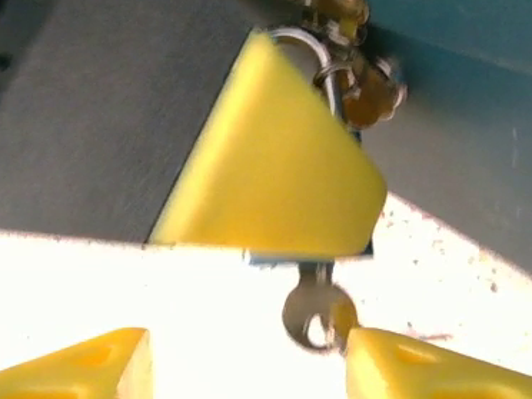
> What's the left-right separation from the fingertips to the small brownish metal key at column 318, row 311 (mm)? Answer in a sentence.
Lining my fingers up with the small brownish metal key at column 318, row 311 takes a sideways move of 13 mm right.
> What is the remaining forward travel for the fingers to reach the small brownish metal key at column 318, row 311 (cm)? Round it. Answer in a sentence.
The approach depth from the fingertips to the small brownish metal key at column 318, row 311 is about 1 cm.
